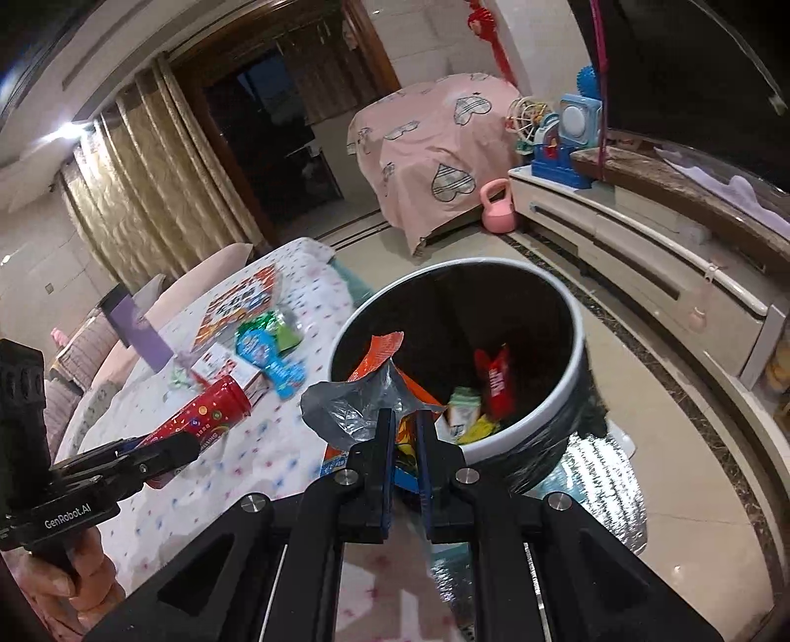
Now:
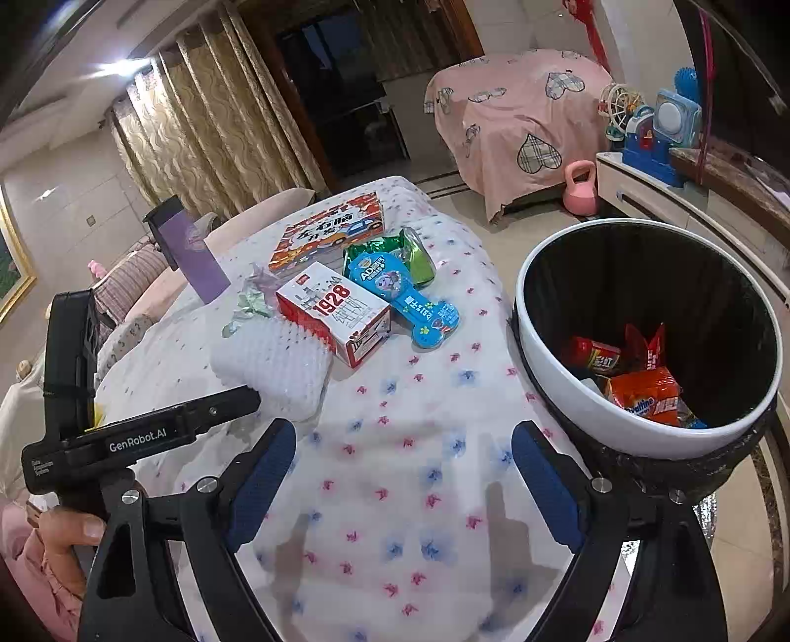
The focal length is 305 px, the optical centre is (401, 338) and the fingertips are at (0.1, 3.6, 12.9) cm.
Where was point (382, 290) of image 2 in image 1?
[256, 360]
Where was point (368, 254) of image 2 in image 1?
[251, 331]
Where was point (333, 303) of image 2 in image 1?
[225, 373]
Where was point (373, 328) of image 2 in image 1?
[251, 389]
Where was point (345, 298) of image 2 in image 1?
[233, 369]
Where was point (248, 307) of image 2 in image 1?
[176, 380]
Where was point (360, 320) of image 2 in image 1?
[241, 385]
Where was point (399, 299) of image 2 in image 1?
[268, 365]
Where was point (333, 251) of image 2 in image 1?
[233, 327]
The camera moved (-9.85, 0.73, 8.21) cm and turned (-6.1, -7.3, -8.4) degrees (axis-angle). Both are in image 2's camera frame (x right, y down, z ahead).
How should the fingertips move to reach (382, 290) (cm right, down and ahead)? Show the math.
Match in image 1: (256, 360)
Lens distortion: too large to triangulate
Depth ~ 22.7 cm
Right of the camera = (x - centre x) * depth / focal length = (382 - 401) * 22.7 / 305 = -1.4 cm
Down from the camera = (y - centre y) * depth / focal length = (290 - 338) * 22.7 / 305 = -3.6 cm
Offset = (right, down, depth) - fingertips = (-1.4, -3.6, 22.7) - (0.1, 3.6, 12.9) = (-1.5, -7.2, 9.8) cm
Between the fingers? no
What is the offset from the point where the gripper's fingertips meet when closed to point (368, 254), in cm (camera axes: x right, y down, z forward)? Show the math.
Match in image 1: (251, 331)
Lens distortion: too large to triangulate
Depth ~ 25.5 cm
Right of the camera ~ -2.8 cm
Down from the camera ~ -7.3 cm
Offset = (right, down, depth) - fingertips = (-2.8, -7.3, 25.5) - (0.1, 3.6, 12.9) = (-2.9, -10.9, 12.6) cm
Between the fingers? no
